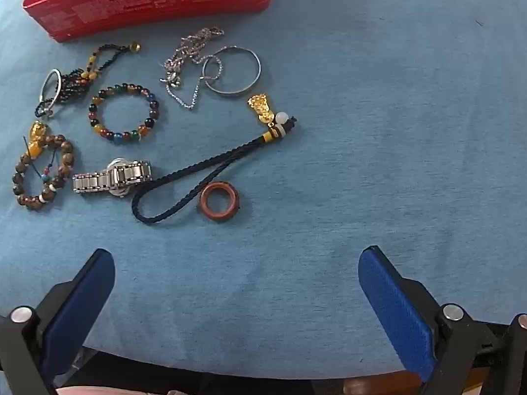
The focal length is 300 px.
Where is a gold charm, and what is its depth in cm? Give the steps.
Pixel: (256, 101)
Opposite edges: (255, 94), (267, 124)
Span in pixels = √((267 − 255)² + (124 − 94)²) = 32 px
Real span ≈ 2.6 cm
Depth = focal length × real span ÷ span in pixels = 300 × 2.6 ÷ 32 = 24.4 cm
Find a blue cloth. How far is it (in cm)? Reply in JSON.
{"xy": [421, 52], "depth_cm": 23.2}
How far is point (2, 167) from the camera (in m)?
0.255
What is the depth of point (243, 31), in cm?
25.5
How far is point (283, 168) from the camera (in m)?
0.224
